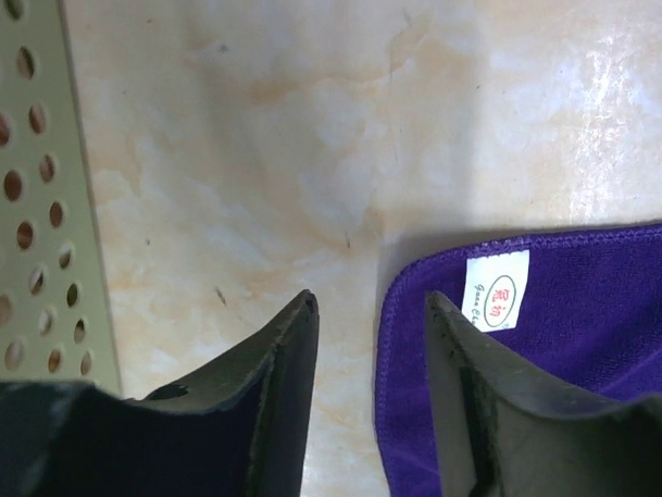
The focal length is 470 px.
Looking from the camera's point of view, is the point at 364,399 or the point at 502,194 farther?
the point at 364,399

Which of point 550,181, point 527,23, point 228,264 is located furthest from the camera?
point 228,264

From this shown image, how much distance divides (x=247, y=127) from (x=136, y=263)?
7.1cm

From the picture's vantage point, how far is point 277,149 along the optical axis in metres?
0.16

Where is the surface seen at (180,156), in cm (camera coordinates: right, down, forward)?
(-5.1, -3.2, 16.6)

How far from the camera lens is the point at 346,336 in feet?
0.63

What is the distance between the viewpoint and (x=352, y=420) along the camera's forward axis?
214 mm

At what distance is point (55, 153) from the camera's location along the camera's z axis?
0.15 m

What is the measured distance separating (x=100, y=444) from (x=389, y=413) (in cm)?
18.8

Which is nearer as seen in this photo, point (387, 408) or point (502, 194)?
point (502, 194)

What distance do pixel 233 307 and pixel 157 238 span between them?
0.04m

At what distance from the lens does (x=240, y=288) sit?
0.614 ft

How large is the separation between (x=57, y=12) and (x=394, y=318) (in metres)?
0.15

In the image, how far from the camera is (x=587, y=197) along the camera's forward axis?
158 mm

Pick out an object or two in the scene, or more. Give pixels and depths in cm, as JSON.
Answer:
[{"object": "small white label", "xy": [496, 289], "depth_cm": 17.7}, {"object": "green basket", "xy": [0, 147], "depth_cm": 12.7}]

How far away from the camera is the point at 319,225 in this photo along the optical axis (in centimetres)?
17.2

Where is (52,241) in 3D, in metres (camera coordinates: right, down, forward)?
(-0.085, -0.002, 0.152)

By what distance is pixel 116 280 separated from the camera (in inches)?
7.50
